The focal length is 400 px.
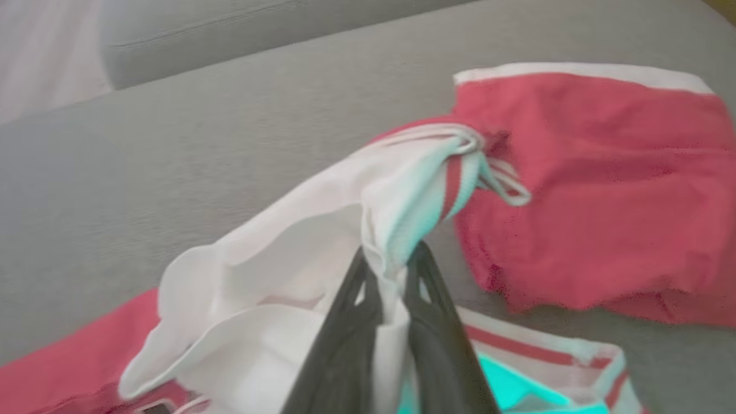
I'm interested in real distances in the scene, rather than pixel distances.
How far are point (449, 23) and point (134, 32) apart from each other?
0.41 m

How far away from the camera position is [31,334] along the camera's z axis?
27.5 centimetres

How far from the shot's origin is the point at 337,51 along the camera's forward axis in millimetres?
351

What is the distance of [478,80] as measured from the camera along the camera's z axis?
23.9 cm

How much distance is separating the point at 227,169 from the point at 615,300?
0.27 meters

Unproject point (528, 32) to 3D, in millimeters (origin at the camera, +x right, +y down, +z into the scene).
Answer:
(129, -140, 318)

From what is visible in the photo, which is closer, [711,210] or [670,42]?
[711,210]

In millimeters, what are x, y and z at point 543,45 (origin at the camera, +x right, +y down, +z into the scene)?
(136, -125, 306)

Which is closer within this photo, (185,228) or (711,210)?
(711,210)

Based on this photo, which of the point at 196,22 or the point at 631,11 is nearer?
the point at 631,11

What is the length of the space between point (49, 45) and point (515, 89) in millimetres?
1551

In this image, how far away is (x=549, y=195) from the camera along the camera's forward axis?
0.20 metres

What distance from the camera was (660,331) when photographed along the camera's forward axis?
193mm

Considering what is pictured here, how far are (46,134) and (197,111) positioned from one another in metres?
0.17

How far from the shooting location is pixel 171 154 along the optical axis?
32.7 centimetres

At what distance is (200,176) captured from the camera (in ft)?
1.01

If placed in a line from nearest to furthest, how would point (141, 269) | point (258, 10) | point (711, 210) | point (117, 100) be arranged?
point (711, 210) → point (141, 269) → point (117, 100) → point (258, 10)

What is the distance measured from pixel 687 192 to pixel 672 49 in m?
0.15

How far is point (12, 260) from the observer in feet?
1.03

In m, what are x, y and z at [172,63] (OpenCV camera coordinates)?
(-0.243, -0.179, 0.513)

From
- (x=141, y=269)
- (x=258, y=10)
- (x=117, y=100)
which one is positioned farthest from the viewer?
(x=258, y=10)

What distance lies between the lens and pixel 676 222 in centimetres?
18.5

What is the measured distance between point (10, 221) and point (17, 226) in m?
0.01
